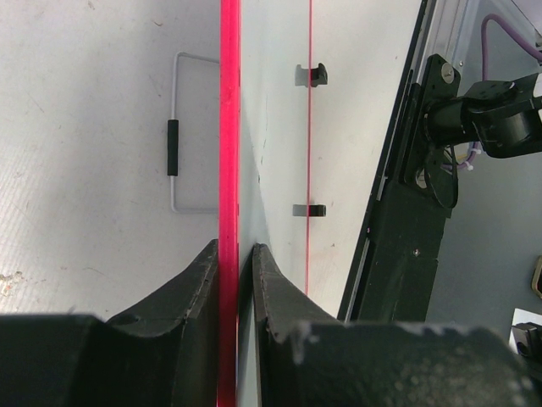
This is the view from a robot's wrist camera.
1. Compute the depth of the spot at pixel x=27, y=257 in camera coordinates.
about 28.4 centimetres
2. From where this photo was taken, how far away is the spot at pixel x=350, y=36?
about 46.2 centimetres
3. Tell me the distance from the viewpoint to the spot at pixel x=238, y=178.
about 11.7 centimetres
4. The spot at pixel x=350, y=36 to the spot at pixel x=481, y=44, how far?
about 28.6 centimetres
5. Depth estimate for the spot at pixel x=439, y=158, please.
about 54.9 centimetres
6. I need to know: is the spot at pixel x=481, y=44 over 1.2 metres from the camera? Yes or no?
no
